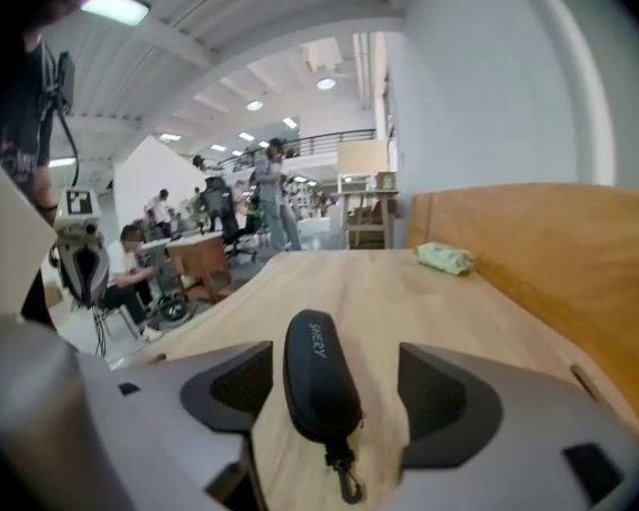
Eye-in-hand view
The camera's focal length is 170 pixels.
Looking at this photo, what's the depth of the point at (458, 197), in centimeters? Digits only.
54

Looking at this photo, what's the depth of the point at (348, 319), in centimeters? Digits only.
31

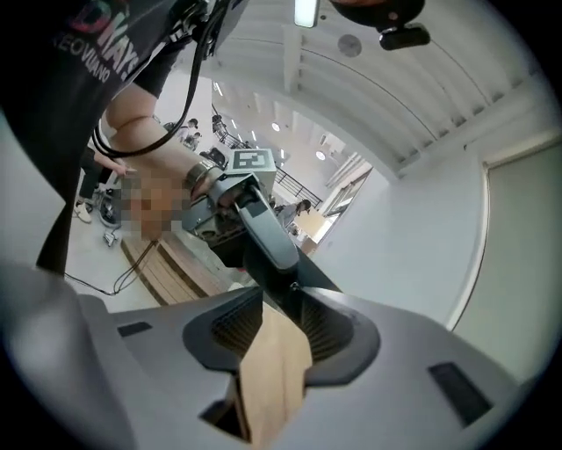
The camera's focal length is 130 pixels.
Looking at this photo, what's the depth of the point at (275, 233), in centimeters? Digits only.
13

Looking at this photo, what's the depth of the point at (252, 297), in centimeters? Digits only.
9

